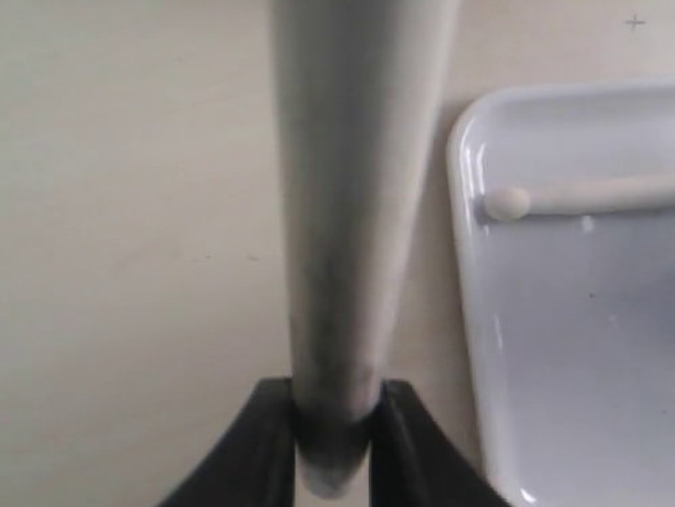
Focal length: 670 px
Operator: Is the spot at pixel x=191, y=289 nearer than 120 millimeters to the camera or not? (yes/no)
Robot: no
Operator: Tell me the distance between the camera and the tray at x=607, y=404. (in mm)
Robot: 297 millimeters
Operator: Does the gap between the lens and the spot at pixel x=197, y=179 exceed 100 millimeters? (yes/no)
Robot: yes
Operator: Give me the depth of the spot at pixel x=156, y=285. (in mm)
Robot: 258 millimeters
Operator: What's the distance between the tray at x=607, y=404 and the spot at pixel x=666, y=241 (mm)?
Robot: 80 millimeters
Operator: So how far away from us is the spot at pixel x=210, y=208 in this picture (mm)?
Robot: 265 millimeters
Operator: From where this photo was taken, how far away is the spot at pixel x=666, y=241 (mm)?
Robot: 310 millimeters
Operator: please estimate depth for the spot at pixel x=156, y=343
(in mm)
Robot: 257 millimeters
